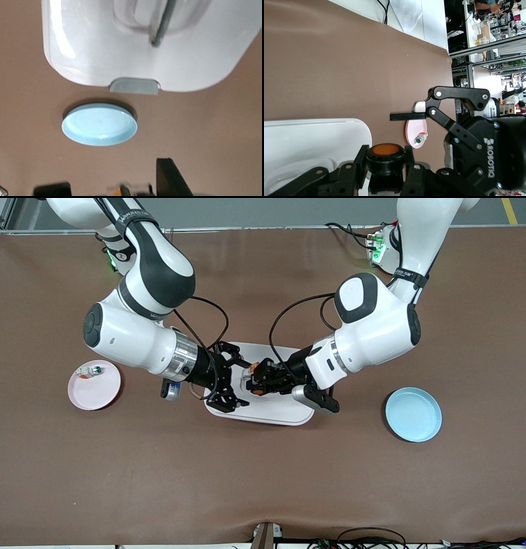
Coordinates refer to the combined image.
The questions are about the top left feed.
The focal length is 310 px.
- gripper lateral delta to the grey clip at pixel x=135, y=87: 78 mm to the right
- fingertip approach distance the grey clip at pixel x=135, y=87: 239 mm
